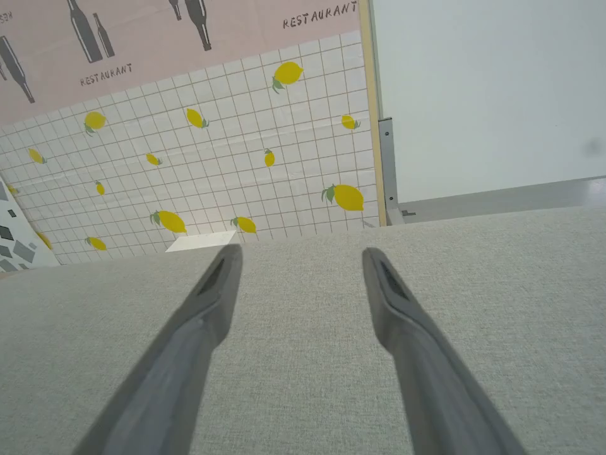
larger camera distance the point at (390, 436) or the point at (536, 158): The point at (536, 158).
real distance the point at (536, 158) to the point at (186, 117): 103.2 cm.
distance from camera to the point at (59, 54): 78.9 cm.
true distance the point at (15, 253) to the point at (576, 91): 197.9 cm.
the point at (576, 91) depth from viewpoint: 85.1 cm.
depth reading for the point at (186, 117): 84.1 cm.
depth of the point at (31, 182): 99.9 cm.
